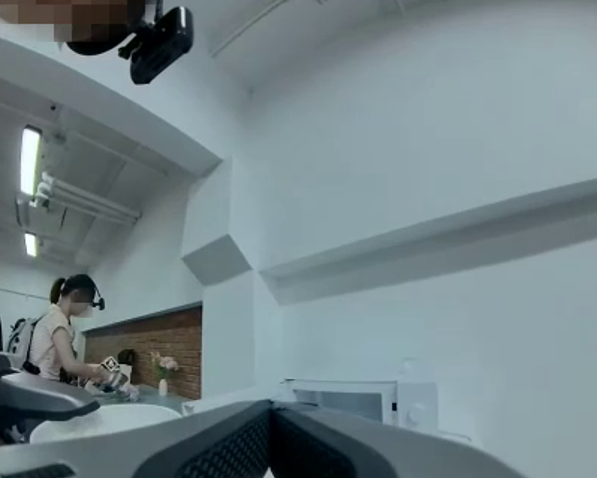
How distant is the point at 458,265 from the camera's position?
737mm

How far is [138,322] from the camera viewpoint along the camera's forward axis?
1.920m

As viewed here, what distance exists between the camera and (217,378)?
882 millimetres

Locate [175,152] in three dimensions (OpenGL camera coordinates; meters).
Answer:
(-0.659, 0.510, -1.149)

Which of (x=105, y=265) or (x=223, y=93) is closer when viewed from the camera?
(x=223, y=93)

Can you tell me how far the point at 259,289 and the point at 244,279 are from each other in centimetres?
9.0

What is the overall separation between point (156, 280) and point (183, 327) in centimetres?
50.2

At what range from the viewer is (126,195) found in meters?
2.529

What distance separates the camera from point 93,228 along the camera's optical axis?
9.386 ft

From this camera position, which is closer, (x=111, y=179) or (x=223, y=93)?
(x=223, y=93)

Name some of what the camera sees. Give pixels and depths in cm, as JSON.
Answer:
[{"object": "microwave", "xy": [352, 399], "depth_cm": 50.0}]

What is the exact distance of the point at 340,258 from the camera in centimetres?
95.5

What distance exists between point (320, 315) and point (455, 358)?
1.805ft

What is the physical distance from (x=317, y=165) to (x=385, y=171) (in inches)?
12.49

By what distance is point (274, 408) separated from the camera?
0.274 ft

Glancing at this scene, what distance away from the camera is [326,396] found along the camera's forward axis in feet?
1.751

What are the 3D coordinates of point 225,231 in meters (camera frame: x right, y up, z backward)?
(-0.320, 0.040, -0.969)

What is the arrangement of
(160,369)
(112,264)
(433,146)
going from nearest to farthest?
(433,146) → (160,369) → (112,264)
